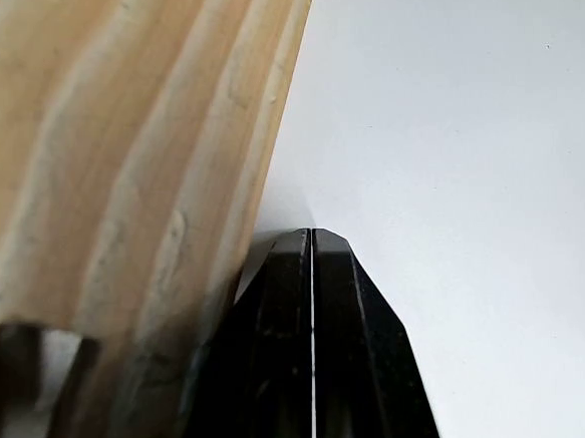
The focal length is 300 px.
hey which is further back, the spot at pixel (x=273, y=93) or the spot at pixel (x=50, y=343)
the spot at pixel (x=273, y=93)
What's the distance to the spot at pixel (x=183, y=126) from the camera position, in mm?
roughly 83 millimetres
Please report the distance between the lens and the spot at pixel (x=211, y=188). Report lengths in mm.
roughly 83 millimetres
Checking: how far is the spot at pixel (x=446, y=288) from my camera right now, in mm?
roughly 102 millimetres
